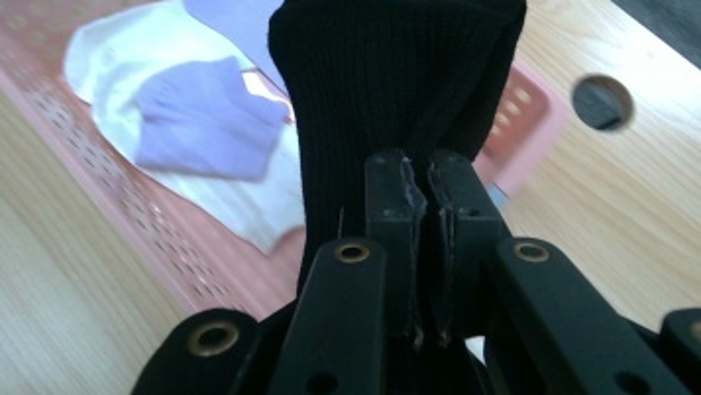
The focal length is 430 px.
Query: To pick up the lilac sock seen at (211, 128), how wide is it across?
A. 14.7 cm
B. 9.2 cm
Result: B
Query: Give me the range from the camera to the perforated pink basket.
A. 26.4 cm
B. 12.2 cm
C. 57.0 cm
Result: A
